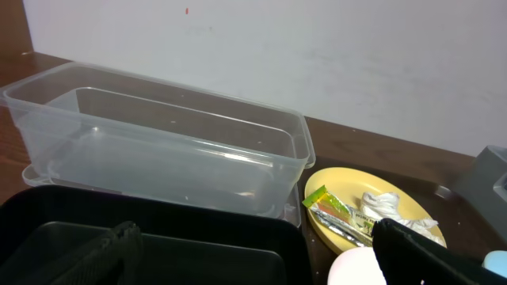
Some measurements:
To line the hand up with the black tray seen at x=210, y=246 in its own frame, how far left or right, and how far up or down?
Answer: 2in to the left / 6in down
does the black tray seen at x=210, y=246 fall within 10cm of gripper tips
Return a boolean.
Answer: False
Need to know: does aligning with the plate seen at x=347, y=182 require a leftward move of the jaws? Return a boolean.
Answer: False
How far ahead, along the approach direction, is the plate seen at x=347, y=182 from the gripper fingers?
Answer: 10in
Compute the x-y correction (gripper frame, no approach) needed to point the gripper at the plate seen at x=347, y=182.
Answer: 6in to the right / 6in down
